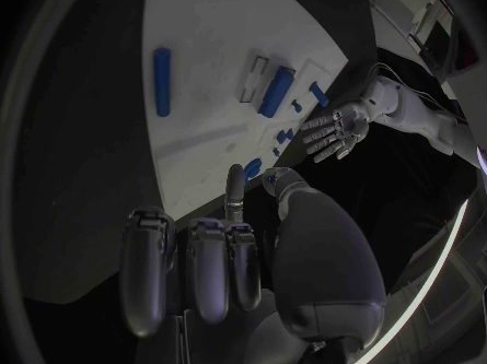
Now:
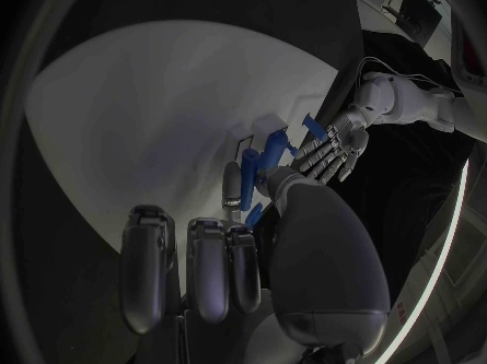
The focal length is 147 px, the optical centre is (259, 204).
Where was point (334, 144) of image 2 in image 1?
[337, 127]
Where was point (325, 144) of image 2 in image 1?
[329, 125]
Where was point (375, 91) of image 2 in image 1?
[380, 88]
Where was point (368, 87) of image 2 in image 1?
[374, 83]
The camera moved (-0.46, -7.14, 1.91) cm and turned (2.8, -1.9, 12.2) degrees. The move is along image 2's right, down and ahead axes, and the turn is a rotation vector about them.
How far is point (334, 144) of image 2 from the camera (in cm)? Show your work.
Match in image 1: (337, 127)
Lens distortion: too large to triangulate
Depth ≈ 31.9 cm
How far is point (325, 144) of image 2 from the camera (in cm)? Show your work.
Match in image 1: (329, 125)
Lens distortion: too large to triangulate
Depth ≈ 32.5 cm
